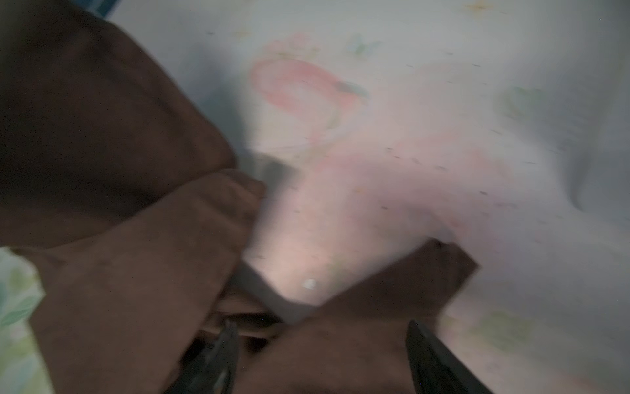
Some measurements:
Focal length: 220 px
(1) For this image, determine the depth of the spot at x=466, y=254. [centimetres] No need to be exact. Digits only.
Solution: 20
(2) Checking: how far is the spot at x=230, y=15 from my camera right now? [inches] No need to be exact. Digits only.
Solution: 14
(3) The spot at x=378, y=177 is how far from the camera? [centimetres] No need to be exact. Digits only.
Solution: 24
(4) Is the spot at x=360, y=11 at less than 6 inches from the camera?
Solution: No.
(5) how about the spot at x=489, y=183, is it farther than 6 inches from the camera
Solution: Yes.
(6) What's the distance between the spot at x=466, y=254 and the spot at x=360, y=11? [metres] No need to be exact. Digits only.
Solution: 0.33
